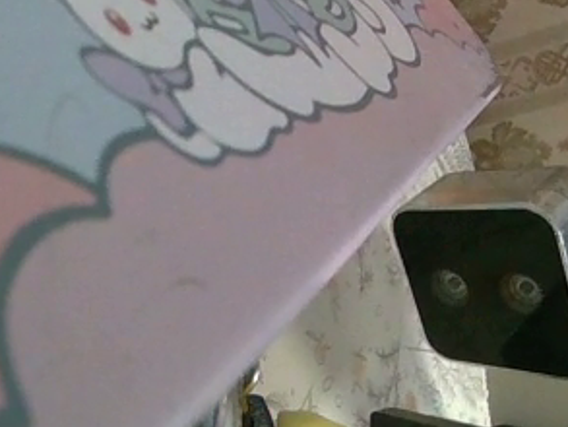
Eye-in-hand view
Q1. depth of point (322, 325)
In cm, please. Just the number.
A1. 32.7

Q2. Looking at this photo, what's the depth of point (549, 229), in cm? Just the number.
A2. 15.8

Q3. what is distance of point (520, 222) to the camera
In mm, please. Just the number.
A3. 162

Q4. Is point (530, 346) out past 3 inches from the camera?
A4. yes

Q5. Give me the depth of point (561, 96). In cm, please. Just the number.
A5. 67.7

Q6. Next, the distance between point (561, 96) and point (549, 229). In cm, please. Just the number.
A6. 56.2

